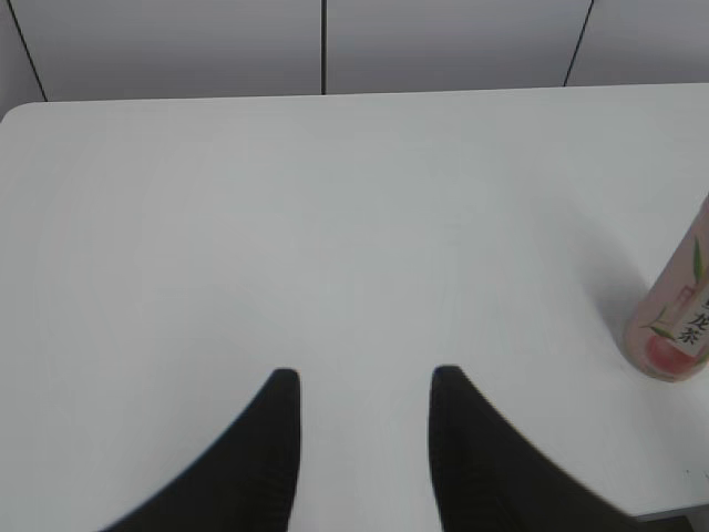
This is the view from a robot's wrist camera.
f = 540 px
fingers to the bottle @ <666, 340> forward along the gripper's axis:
21.2cm
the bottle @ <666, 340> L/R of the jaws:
right
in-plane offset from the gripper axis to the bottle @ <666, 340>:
19.6cm to the right, 10.6cm down
